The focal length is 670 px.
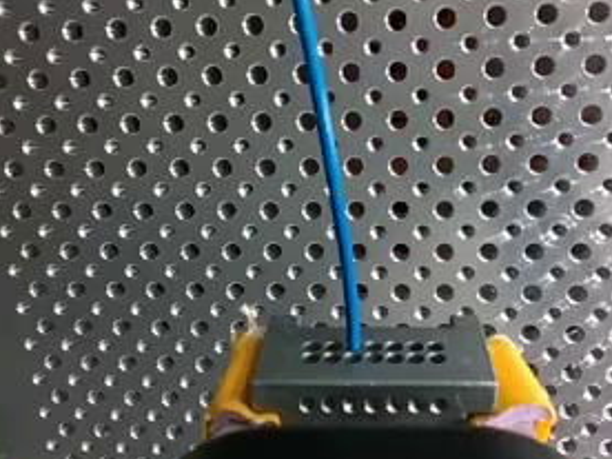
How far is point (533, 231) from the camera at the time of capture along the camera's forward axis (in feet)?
0.956

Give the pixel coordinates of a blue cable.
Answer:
(329,167)

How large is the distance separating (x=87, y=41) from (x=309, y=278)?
5.60 inches

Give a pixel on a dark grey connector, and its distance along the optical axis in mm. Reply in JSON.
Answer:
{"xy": [375, 369], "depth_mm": 107}

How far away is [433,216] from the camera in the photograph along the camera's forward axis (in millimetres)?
298

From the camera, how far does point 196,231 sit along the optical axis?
1.054ft

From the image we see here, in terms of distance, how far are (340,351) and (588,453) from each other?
259 millimetres

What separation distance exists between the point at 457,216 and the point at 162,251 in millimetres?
141

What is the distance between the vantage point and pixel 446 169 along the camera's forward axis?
295mm

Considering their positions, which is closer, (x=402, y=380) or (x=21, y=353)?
(x=402, y=380)

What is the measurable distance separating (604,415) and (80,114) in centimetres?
28.3

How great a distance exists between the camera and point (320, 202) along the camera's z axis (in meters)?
0.306

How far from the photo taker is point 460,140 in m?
0.287

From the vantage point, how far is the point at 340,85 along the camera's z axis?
0.951 ft

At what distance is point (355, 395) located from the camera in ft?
0.344

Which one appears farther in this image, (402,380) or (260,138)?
(260,138)

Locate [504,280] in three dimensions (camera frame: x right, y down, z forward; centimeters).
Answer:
(9.1, 2.3, 30.0)

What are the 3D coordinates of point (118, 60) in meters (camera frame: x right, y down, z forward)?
(-0.081, -0.073, 0.305)

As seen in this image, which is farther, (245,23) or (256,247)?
(256,247)
